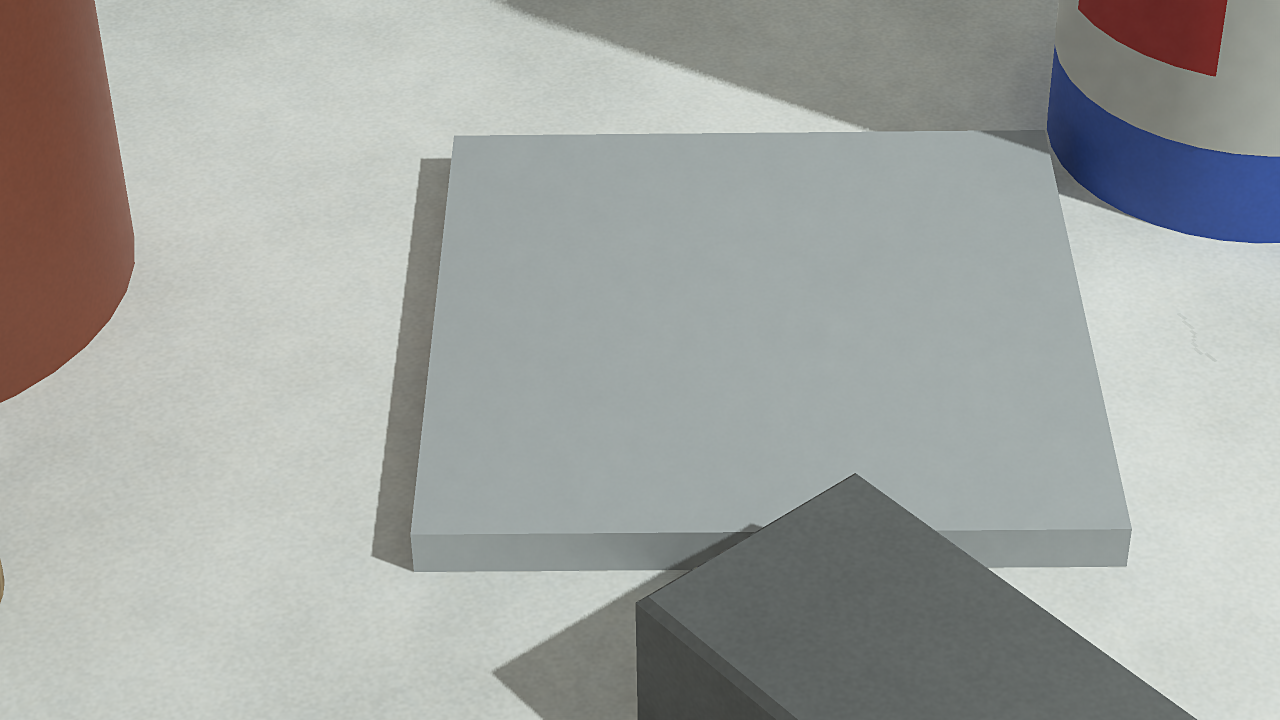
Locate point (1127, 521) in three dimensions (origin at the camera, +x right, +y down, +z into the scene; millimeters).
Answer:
(59, 20, 309)

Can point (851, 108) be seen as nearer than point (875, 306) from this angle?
No

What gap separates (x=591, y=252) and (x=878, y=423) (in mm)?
53

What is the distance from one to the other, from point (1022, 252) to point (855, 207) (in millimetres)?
25

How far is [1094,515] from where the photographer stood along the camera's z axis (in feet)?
1.018

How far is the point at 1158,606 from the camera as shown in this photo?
30.7cm

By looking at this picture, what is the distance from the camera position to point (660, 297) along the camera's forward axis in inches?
13.61

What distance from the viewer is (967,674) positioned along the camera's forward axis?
0.883ft

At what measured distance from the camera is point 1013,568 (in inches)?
12.29

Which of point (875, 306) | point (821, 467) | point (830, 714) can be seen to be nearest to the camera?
point (830, 714)

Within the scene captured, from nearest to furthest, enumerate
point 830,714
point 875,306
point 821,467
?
point 830,714, point 821,467, point 875,306

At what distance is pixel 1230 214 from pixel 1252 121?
0.052ft

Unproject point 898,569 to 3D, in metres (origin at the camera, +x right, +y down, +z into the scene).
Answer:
(0.029, 0.023, 0.282)

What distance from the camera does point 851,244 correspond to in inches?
13.97

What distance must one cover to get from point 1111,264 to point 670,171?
64 millimetres

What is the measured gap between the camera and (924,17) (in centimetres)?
41.4

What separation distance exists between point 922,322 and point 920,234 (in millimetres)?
20

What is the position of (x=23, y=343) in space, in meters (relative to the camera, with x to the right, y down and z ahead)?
(-0.082, -0.002, 0.338)

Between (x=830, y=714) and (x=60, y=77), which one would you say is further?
(x=60, y=77)

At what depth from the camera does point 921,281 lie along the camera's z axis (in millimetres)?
348

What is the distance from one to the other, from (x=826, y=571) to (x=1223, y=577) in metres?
0.058

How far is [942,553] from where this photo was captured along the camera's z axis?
0.284 m
